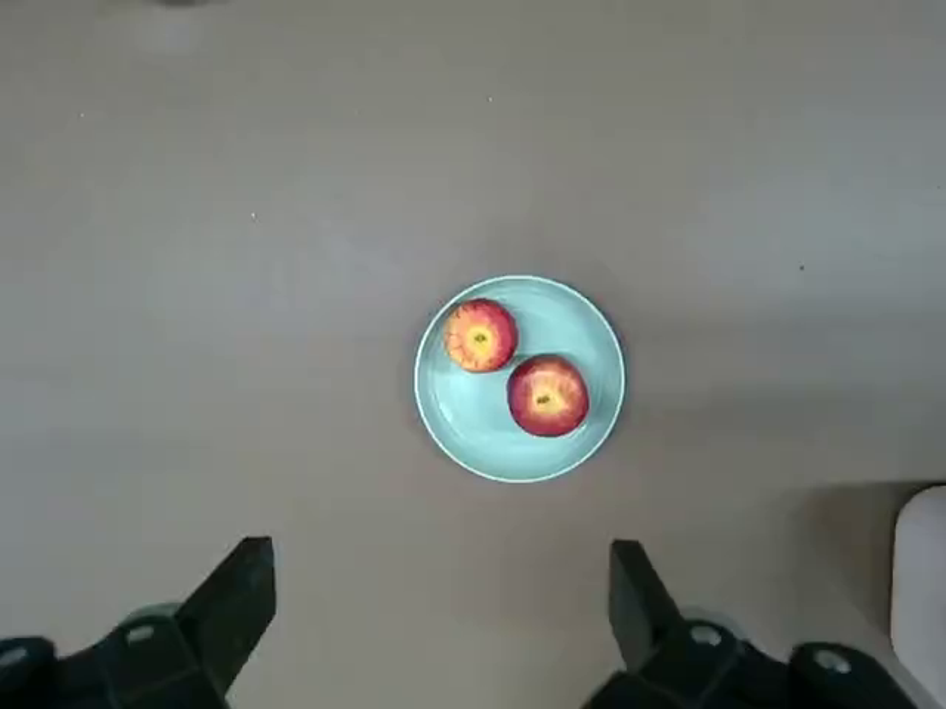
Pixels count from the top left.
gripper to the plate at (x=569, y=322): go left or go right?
Right, that's it.
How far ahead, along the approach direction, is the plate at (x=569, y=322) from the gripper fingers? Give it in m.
0.406 m along the approach axis.
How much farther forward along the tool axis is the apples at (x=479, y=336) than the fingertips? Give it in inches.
About 14.2 in, forward only.
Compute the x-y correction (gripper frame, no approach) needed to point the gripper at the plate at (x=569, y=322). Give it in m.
You'd move 0.092 m right and 0.038 m up.
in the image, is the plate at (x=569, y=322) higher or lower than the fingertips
The plate at (x=569, y=322) is higher in the image.
